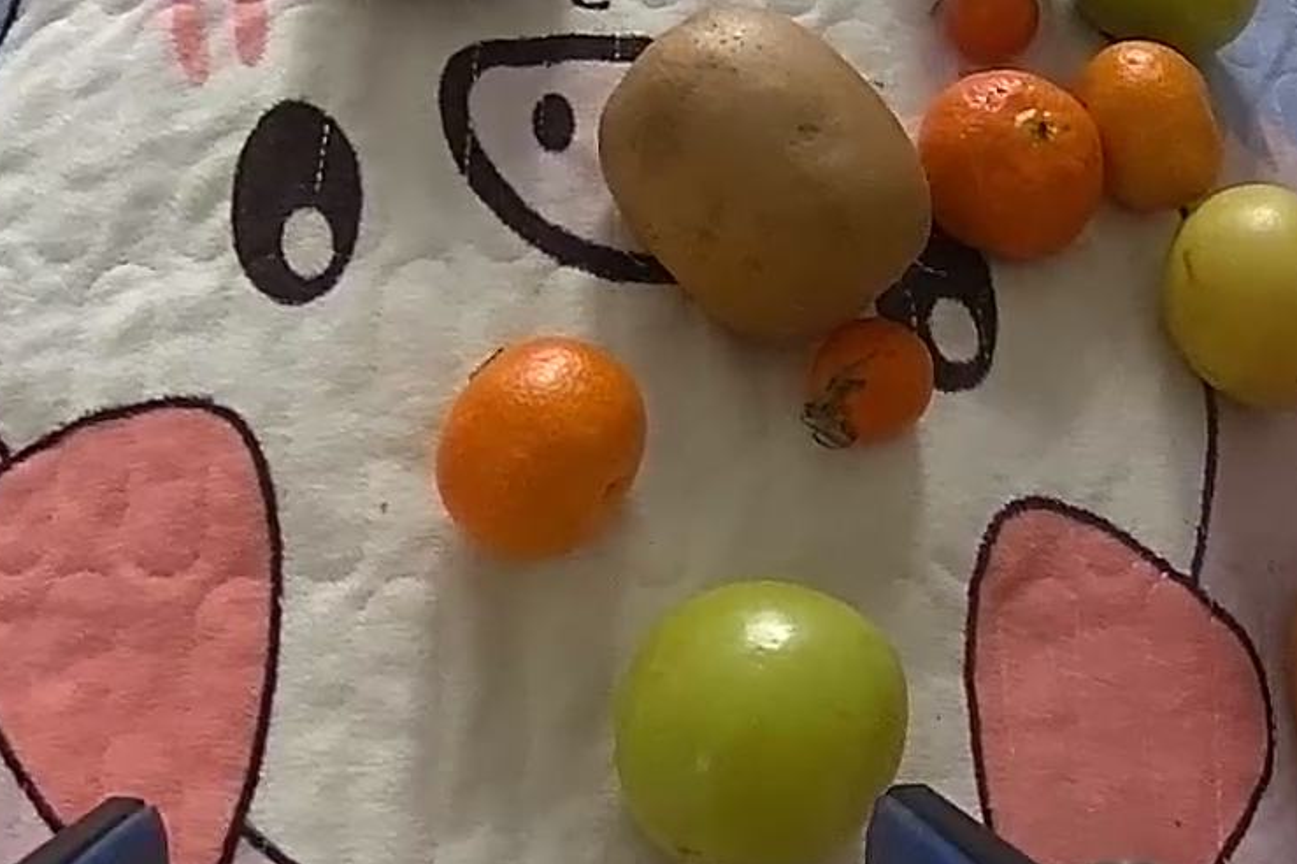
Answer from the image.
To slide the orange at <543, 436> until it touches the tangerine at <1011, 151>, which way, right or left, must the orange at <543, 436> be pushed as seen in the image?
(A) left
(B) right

(B)

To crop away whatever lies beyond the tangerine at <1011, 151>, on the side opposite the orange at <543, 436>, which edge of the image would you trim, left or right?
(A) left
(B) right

(B)

